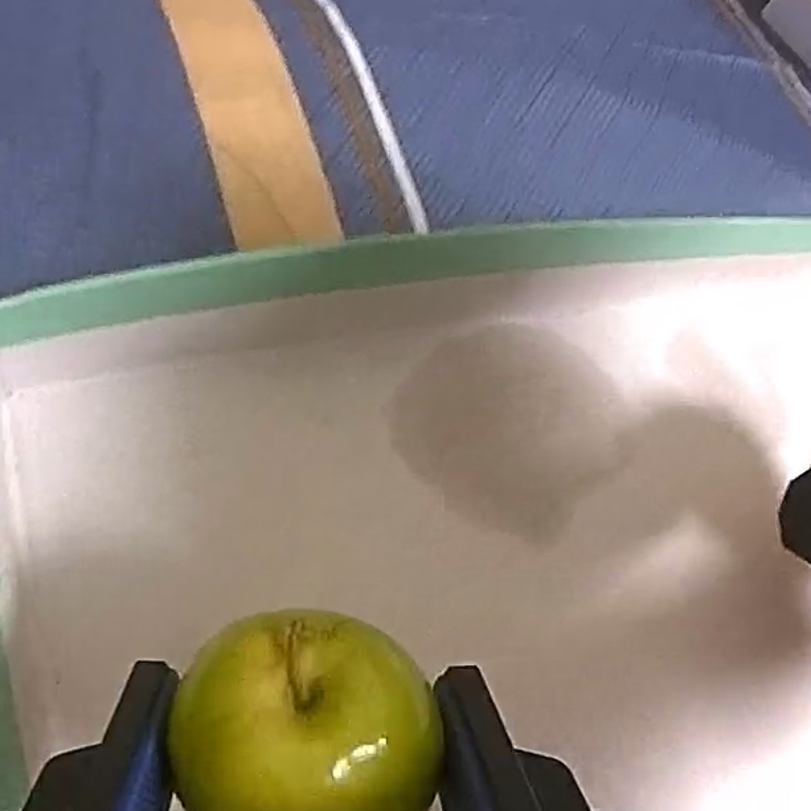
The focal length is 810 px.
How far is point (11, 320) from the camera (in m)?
0.14
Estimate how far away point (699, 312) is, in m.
0.19
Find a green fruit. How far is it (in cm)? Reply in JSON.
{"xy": [300, 729], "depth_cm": 9.4}
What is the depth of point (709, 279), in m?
0.19
